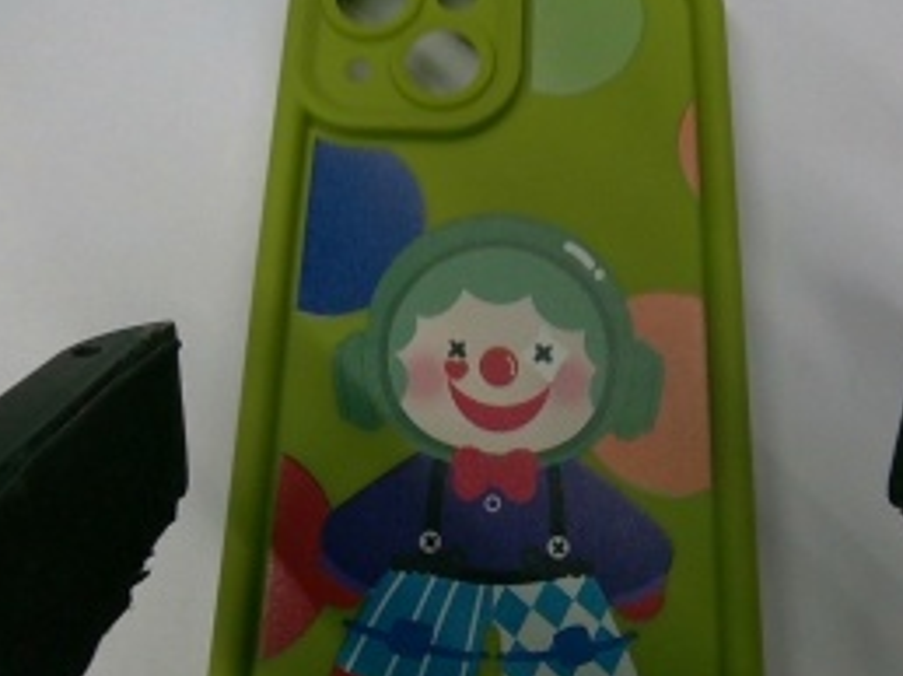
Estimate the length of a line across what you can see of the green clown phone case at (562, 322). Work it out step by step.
Actual size ≈ 7.5 cm
Edges: (253, 322), (740, 322)
Apparent size = 740 - 253 = 487 px
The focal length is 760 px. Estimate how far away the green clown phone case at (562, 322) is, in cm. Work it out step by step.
Distance from the camera = focal length × actual size / apparent size = 760 × 7.5 / 487 = 11.7 cm
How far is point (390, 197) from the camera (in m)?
0.124
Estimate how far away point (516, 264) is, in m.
0.120
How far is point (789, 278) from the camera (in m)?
0.128
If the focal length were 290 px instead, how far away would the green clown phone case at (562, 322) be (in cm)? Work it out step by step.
Distance from the camera = focal length × actual size / apparent size = 290 × 7.5 / 487 = 4.5 cm
